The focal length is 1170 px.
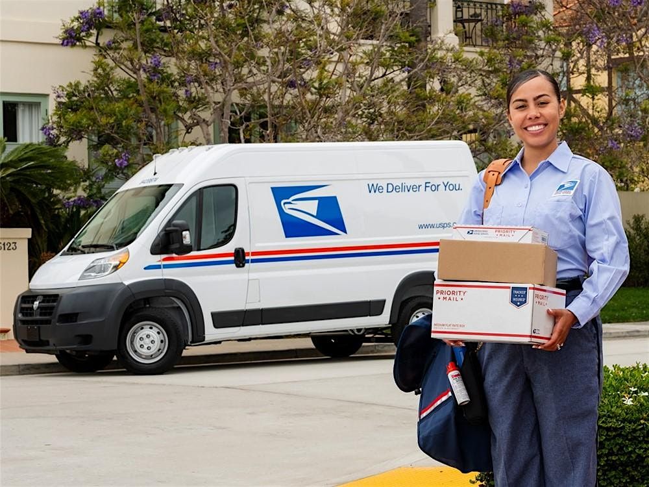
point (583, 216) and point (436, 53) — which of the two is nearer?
point (583, 216)

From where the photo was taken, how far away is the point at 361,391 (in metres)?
12.2

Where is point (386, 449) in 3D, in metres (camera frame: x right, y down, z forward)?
(0.46, 1.52, 8.70)

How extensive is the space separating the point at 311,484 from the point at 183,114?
14.8 meters

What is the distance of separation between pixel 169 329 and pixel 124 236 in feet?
4.21

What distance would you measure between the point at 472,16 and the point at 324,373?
16.0m

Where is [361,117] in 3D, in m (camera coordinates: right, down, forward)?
(0.68, -2.34, 21.86)

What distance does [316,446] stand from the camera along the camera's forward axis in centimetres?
878

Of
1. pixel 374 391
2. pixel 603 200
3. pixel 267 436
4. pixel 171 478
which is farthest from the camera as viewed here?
pixel 374 391

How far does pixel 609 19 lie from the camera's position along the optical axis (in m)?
27.6

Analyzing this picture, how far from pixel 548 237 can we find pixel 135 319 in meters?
10.5

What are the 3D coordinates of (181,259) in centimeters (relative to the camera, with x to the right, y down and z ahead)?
(-175, 19, 1433)

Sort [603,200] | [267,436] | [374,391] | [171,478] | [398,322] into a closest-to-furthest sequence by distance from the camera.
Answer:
[603,200] → [171,478] → [267,436] → [374,391] → [398,322]

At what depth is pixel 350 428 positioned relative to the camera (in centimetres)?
966

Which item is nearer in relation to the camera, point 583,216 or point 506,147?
point 583,216

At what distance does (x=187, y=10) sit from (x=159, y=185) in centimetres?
705

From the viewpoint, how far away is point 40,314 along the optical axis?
560 inches

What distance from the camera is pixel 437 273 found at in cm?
424

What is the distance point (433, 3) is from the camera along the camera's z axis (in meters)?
24.5

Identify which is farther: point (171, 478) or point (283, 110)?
point (283, 110)

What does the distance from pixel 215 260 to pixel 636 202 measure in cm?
1971

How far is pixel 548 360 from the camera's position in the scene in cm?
413

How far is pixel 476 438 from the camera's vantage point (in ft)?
14.2
